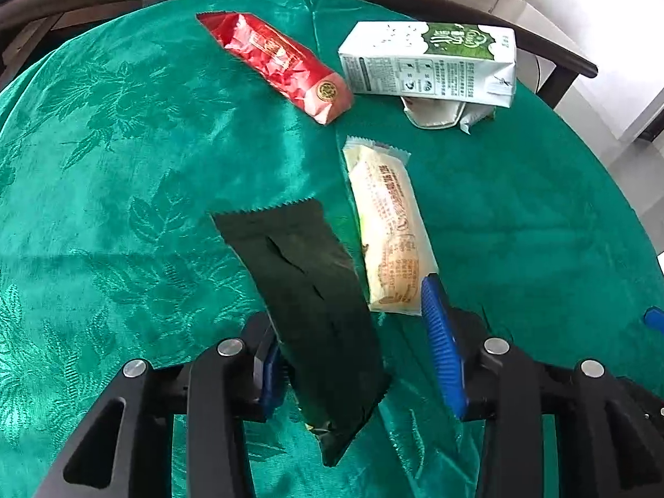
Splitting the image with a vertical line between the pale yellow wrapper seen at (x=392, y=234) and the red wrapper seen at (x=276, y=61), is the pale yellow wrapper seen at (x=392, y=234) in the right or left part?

Right

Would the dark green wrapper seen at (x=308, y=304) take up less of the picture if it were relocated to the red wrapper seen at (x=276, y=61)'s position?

Yes

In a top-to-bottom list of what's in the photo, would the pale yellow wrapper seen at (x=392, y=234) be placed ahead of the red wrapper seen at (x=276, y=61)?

No

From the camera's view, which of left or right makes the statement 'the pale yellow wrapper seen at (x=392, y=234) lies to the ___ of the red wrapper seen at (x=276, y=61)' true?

Right

